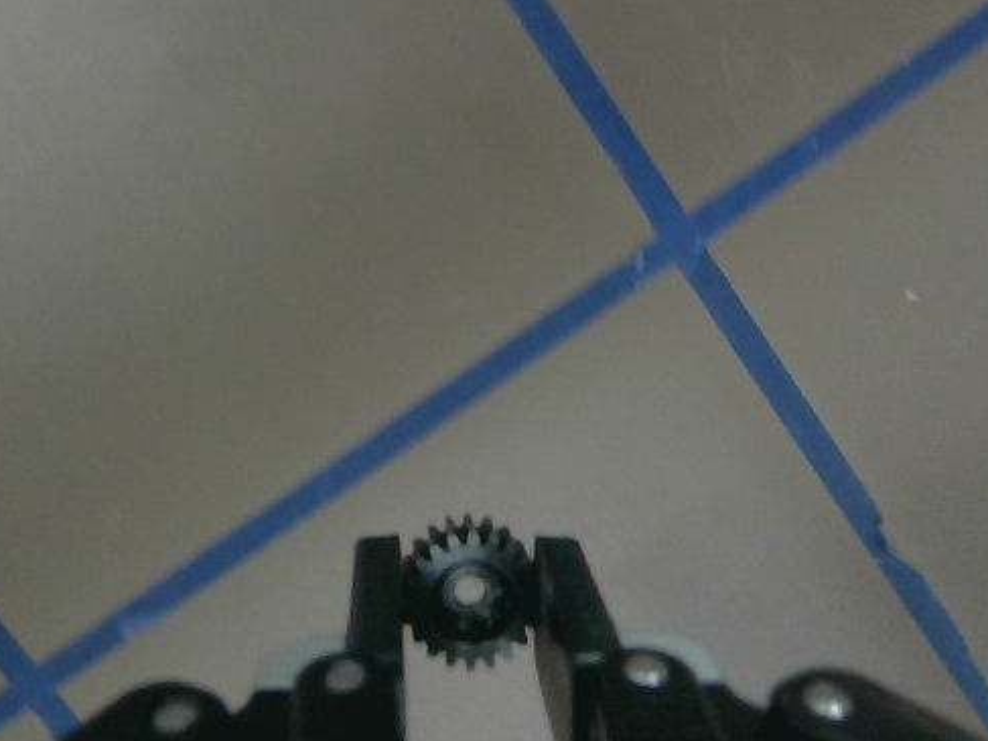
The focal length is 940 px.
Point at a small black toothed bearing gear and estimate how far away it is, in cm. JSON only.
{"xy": [467, 577], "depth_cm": 15.0}
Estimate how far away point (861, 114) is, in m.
0.277
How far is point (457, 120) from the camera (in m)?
0.276
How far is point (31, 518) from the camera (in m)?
0.288
